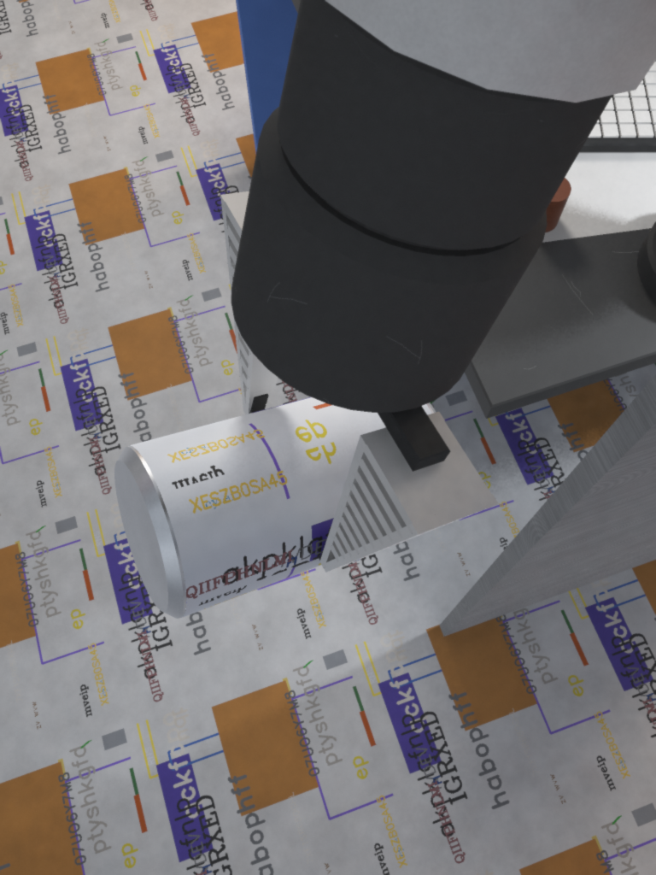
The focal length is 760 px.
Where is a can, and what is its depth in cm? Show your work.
Pixel: (237, 501)
Endpoints: (238, 416), (282, 579)
Apparent size = √((282 − 238)² + (579 − 416)²) = 169 px
Actual size ≈ 6.3 cm
Depth = focal length × actual size ÷ apparent size = 760 × 6.3 ÷ 169 = 28.3 cm
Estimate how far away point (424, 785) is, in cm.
119.8
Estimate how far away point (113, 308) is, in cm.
153.0
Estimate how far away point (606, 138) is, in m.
0.832
